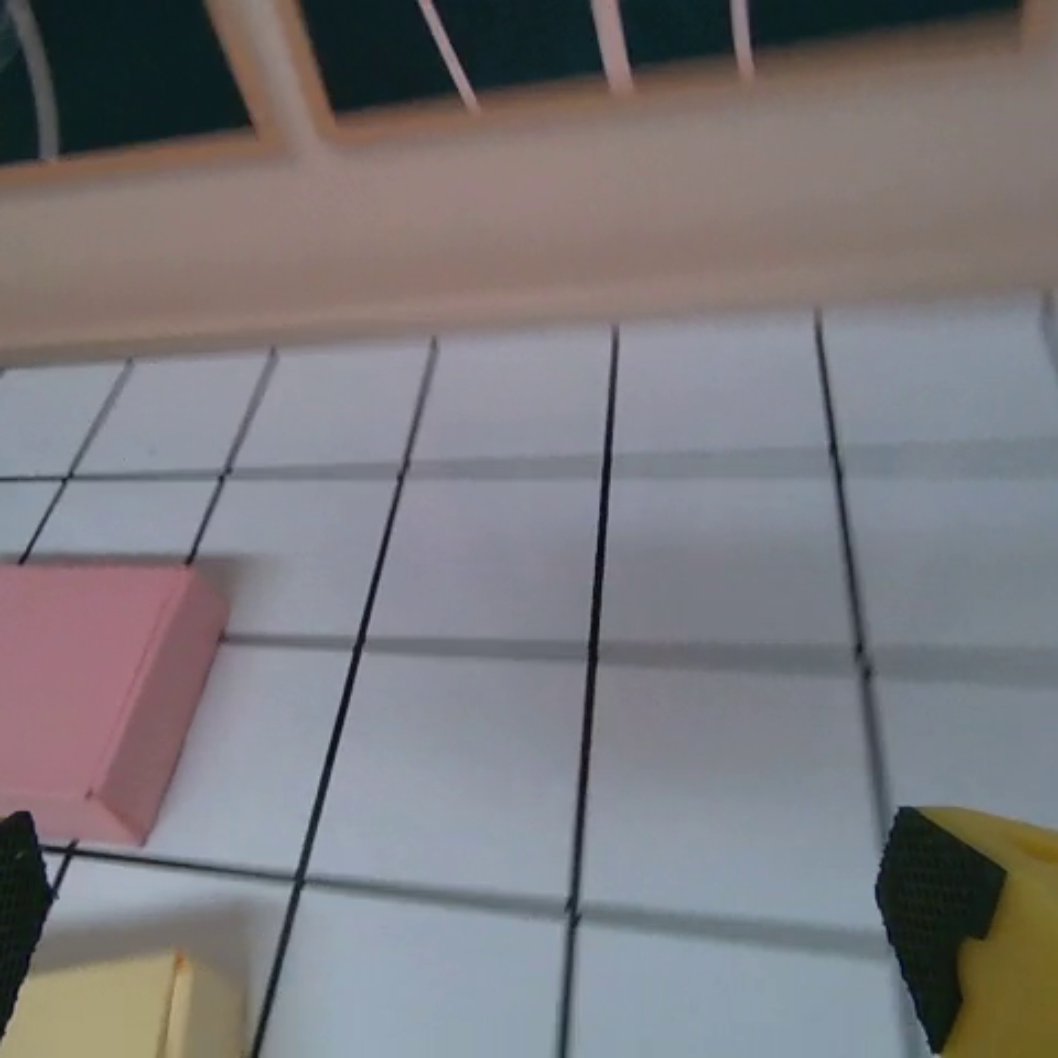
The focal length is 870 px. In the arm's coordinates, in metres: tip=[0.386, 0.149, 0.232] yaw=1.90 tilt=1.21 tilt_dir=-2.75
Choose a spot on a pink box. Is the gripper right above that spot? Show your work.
Pink box: pixel (3, 688)
Where the gripper would land: below the image
Error right in the image ≈ -0.213 m
Error up in the image ≈ 0.155 m
Image right, in the arm's axes = (cos(yaw), sin(yaw)) = (cos(1.90), sin(1.90)) = (-0.323, 0.946)
Image up, in the arm's axes = (-sin(yaw), cos(yaw)) = (-0.946, -0.323)
Move = error right · image right + error up · image up = -0.213 · (-0.323, 0.946) + 0.155 · (-0.946, -0.323) = (-0.078, -0.252) m
Target = tip + move = (0.386, 0.149) + (-0.078, -0.252) = (0.308, -0.103) m
Length of the move = √((-0.078)² + (-0.252)²) = 0.264 m
Lined up (within 0.02 m)? 0.264 ≥ 0.02, so no
